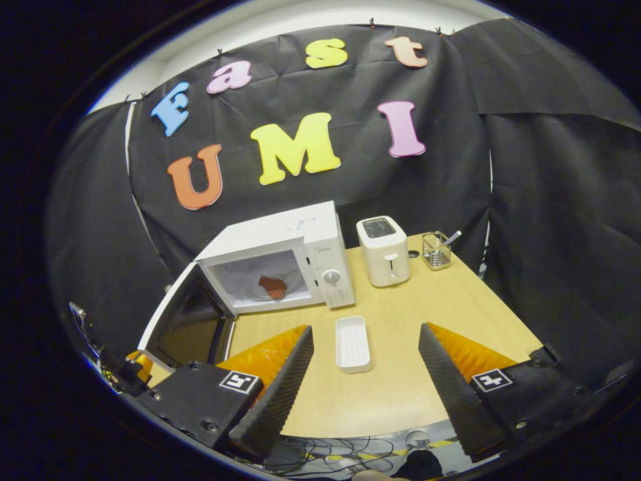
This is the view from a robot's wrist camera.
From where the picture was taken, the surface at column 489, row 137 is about 63.4 cm away.
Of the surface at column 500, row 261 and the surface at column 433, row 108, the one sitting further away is the surface at column 500, row 261.
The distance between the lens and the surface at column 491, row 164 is 69.8 cm.
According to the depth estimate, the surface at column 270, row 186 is 91.7 cm from the camera.
